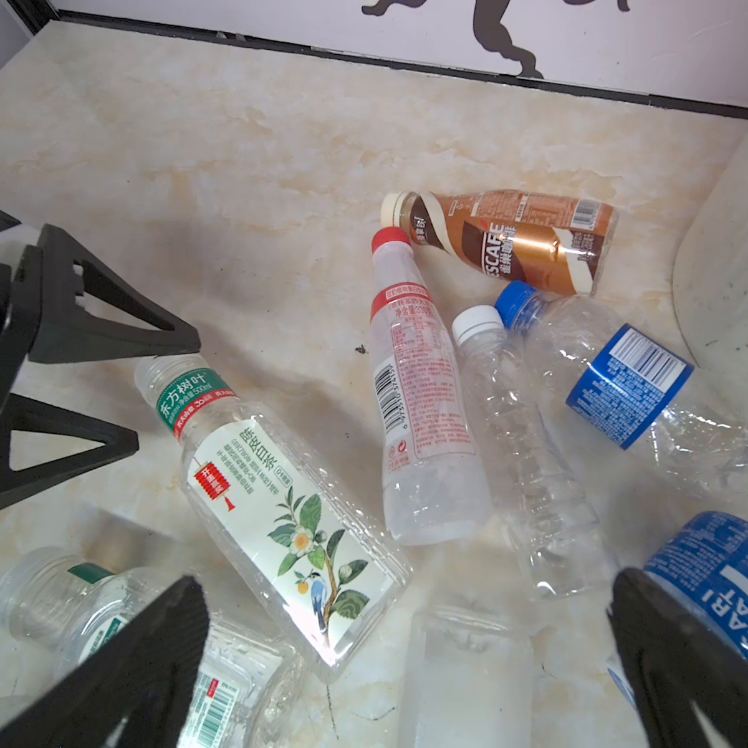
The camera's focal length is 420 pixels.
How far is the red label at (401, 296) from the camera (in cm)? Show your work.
Physical size ≈ 3.7 cm
Edge pixels: (371, 305), (426, 289)
Size in pixels = √((426 - 371)² + (305 - 289)²) = 57 px
Distance from the camera = focal length · physical size / size in pixels = 420 · 3.7 / 57 = 27.3 cm
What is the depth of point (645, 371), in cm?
22.4
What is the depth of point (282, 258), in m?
0.345
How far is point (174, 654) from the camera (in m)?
0.083
